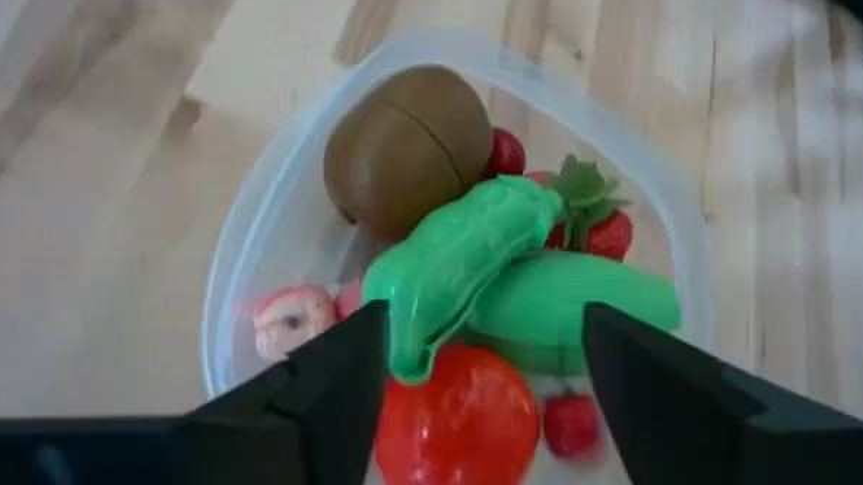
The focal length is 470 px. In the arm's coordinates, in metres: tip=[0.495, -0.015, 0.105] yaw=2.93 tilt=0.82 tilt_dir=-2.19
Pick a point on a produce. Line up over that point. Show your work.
Produce: pixel (456, 256)
Spot straight below the gripper: (457, 334)
Offset right in the picture ≈ -0.001 m
Offset up in the picture ≈ 0.021 m
Picture right, in the arm's axes = (cos(yaw), sin(yaw)) = (cos(2.93), sin(2.93)) = (-0.978, 0.210)
Picture up, in the arm's axes = (-sin(yaw), cos(yaw)) = (-0.210, -0.978)
Move = offset right · picture right + offset up · picture up = -0.001 · (-0.978, 0.210) + 0.021 · (-0.210, -0.978) = (-0.003, -0.021) m
Target = tip + move = (0.495, -0.015) + (-0.003, -0.021) = (0.492, -0.036) m
Distance to move = √((-0.003)² + (-0.021)²) = 0.021 m
Lined up before the move (within 0.02 m)? 0.021 ≥ 0.02, so no
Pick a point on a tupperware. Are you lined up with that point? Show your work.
Tupperware: pixel (266, 221)
Spot straight below the gripper: (457, 334)
Offset right in the picture ≈ -0.051 m
Offset up in the picture ≈ 0.047 m
Picture right, in the arm's axes = (cos(yaw), sin(yaw)) = (cos(2.93), sin(2.93)) = (-0.978, 0.210)
Picture up, in the arm's axes = (-sin(yaw), cos(yaw)) = (-0.210, -0.978)
Move = offset right · picture right + offset up · picture up = -0.051 · (-0.978, 0.210) + 0.047 · (-0.210, -0.978) = (0.040, -0.057) m
Target = tip + move = (0.495, -0.015) + (0.040, -0.057) = (0.535, -0.072) m
Distance to move = √(0.040² + (-0.057)²) = 0.070 m
Lined up (within 0.02 m)? 0.070 ≥ 0.02, so no
